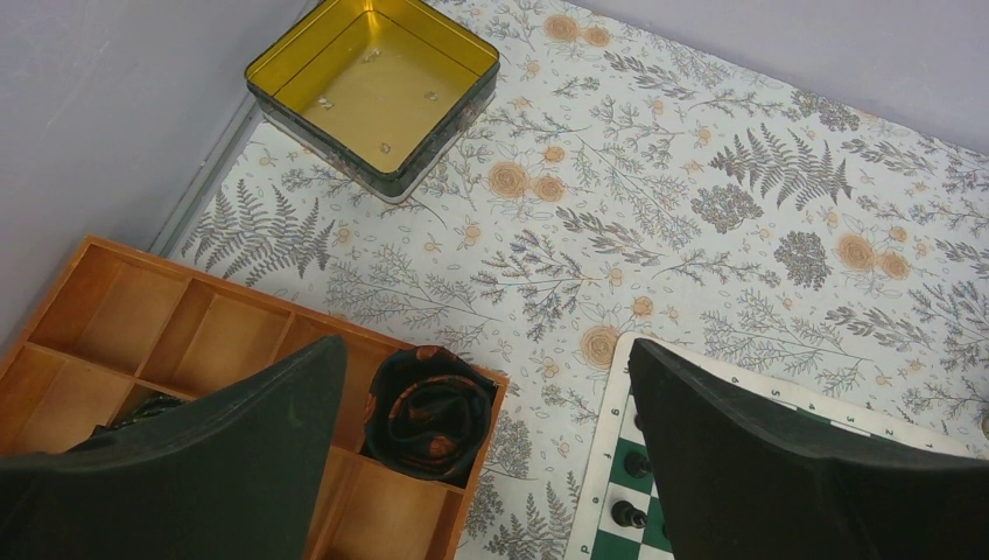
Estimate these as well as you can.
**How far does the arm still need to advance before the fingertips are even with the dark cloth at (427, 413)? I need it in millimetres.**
Something like 81 mm.

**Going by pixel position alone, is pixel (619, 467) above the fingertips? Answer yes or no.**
No.

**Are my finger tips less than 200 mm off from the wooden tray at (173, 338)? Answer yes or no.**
No

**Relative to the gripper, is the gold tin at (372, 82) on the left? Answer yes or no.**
Yes

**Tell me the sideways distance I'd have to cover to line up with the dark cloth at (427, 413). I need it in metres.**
Maybe 0.048 m left.

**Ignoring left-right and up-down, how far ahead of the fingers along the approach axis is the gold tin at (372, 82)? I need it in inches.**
Around 15.7 in to go.

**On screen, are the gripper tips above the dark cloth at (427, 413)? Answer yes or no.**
Yes.

